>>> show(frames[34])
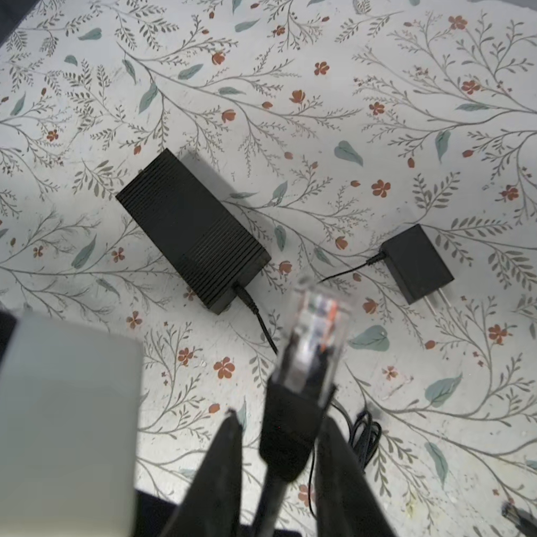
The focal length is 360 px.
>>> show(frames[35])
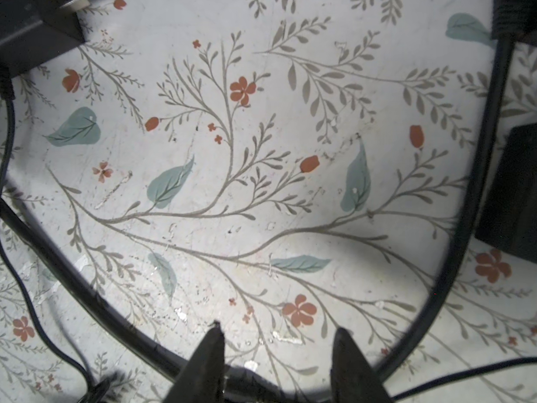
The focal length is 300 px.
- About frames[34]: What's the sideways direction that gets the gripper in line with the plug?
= right
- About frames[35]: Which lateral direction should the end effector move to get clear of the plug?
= right
